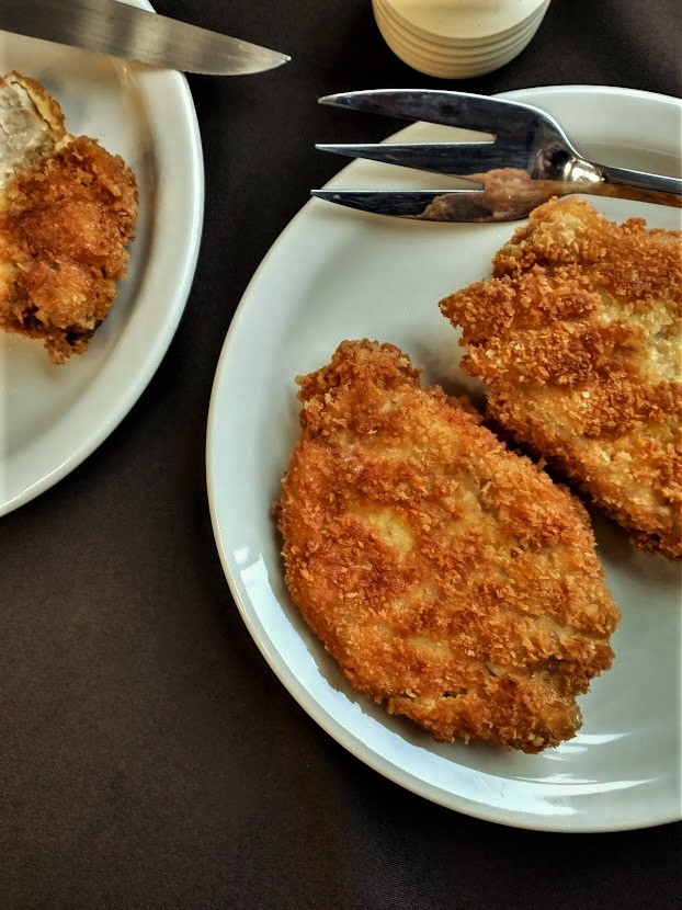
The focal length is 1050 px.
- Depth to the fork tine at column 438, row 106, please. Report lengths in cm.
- 32.2 cm
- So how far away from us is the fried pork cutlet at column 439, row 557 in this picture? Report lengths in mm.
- 316 mm
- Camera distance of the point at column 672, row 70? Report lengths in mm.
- 353 mm
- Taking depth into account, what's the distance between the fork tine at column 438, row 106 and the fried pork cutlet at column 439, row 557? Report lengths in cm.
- 13.8 cm
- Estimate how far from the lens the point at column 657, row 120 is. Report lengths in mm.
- 331 mm
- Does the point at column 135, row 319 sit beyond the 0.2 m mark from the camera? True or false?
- True
